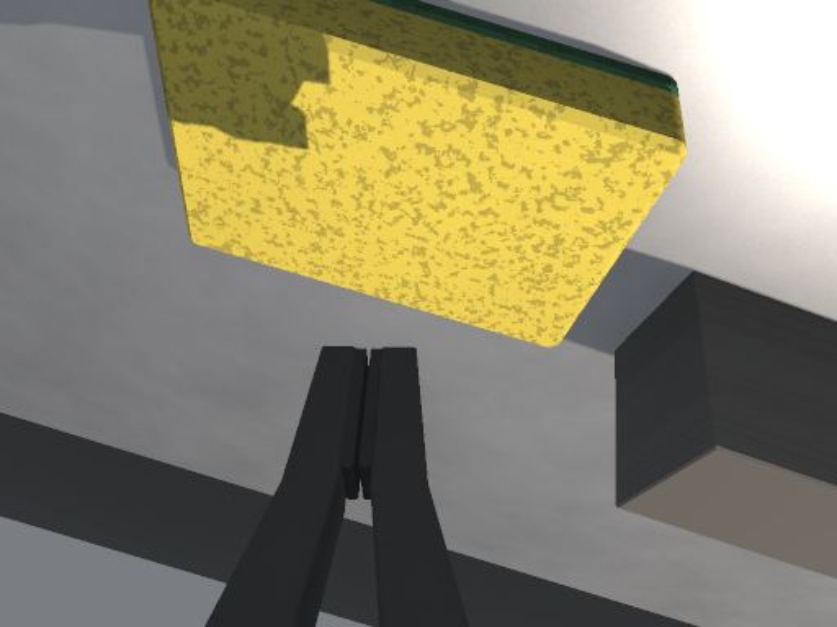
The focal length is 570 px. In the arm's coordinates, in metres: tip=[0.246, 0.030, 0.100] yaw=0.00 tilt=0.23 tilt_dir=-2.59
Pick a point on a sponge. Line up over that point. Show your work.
Sponge: pixel (414, 152)
Spot straight below the gripper: (431, 181)
Error right in the image ≈ -0.004 m
Error up in the image ≈ 0.007 m
Image right, in the arm's axes = (cos(yaw), sin(yaw)) = (cos(0.00), sin(0.00)) = (1.000, 0.000)
Image up, in the arm's axes = (-sin(yaw), cos(yaw)) = (0.000, 1.000)
Move = error right × image right + error up × image up = -0.004 × (1.000, 0.000) + 0.007 × (0.000, 1.000) = (-0.004, 0.007) m
Goal = tip + move = (0.246, 0.030) + (-0.004, 0.007) = (0.242, 0.037) m
Distance to move = √((-0.004)² + 0.007²) = 0.008 m
Lined up to begin with (within 0.02 m)? 0.008 < 0.02, so yes
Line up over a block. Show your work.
Block: pixel (731, 422)
Spot straight below the gripper: (431, 181)
Error right in the image ≈ 0.077 m
Error up in the image ≈ -0.042 m
Image right, in the arm's axes = (cos(yaw), sin(yaw)) = (cos(0.00), sin(0.00)) = (1.000, 0.000)
Image up, in the arm's axes = (-sin(yaw), cos(yaw)) = (0.000, 1.000)
Move = error right × image right + error up × image up = 0.077 × (1.000, 0.000) + (-0.042) × (0.000, 1.000) = (0.077, -0.042) m
Goal = tip + move = (0.246, 0.030) + (0.077, -0.042) = (0.323, -0.012) m
Distance to move = √(0.077² + (-0.042)²) = 0.088 m
Lined up to begin with (within 0.02 m)? 0.088 ≥ 0.02, so no
